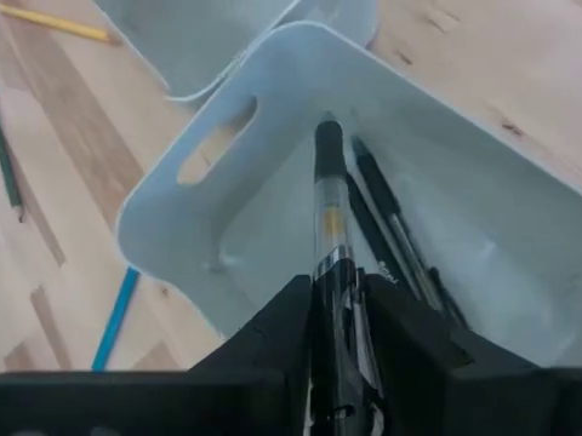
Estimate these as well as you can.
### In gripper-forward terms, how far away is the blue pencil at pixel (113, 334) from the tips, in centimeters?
The blue pencil at pixel (113, 334) is 12.9 cm ahead.

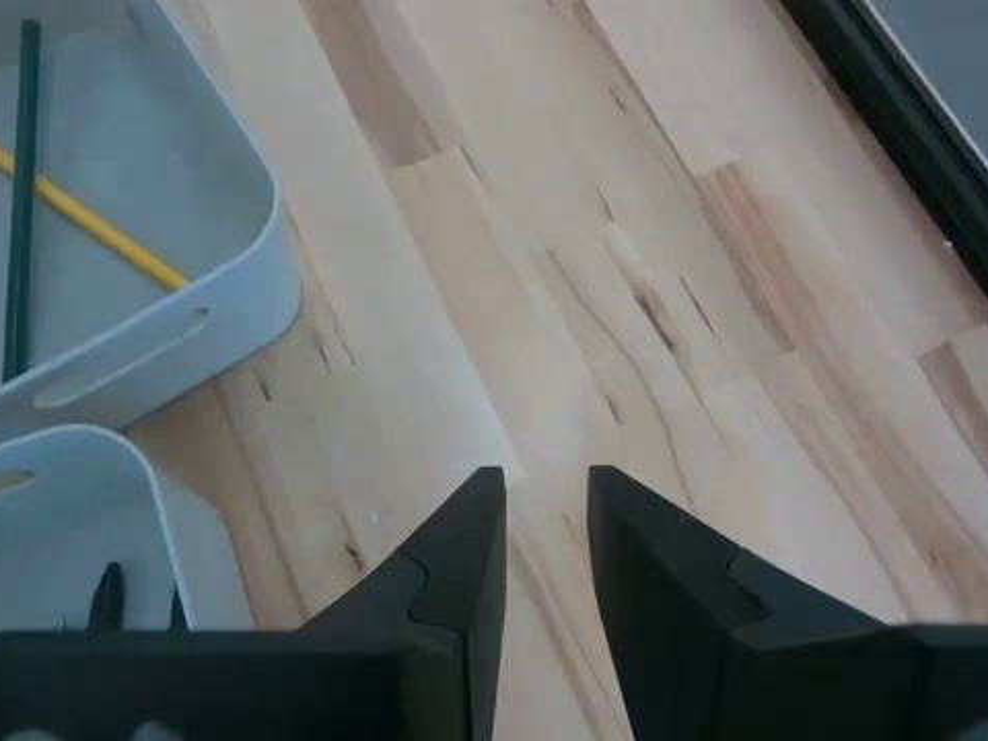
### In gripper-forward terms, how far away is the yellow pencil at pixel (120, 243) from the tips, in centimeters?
The yellow pencil at pixel (120, 243) is 18.3 cm ahead.

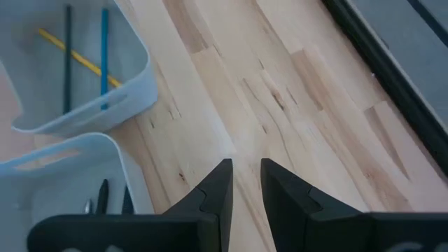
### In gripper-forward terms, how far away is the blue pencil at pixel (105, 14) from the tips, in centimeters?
The blue pencil at pixel (105, 14) is 26.1 cm ahead.

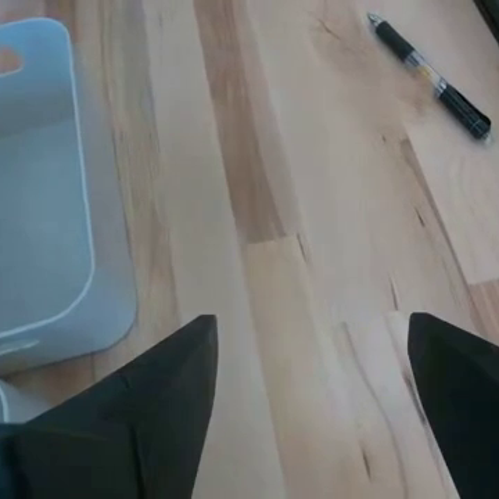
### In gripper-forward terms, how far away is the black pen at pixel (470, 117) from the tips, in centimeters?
The black pen at pixel (470, 117) is 23.0 cm ahead.

